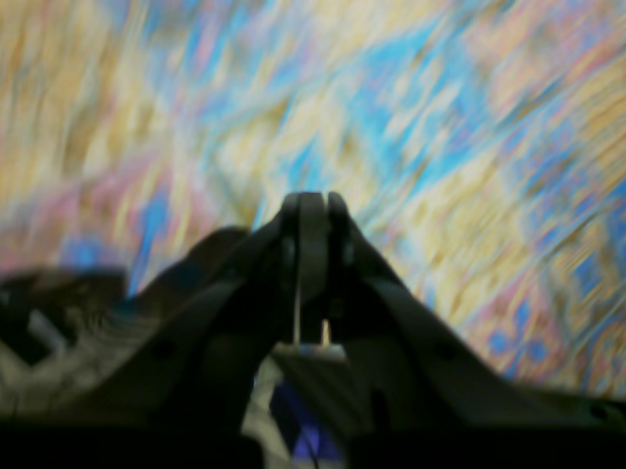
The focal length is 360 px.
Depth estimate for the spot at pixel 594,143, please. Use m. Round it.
0.28 m or so.
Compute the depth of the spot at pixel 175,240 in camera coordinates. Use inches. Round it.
Estimated at 6 in.
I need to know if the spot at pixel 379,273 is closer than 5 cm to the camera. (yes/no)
no
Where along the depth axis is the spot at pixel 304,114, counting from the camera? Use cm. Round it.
It's roughly 18 cm from the lens.
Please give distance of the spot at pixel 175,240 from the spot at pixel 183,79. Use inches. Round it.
Approximately 3 in.
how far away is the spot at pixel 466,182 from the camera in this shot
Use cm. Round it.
Looks like 23 cm.
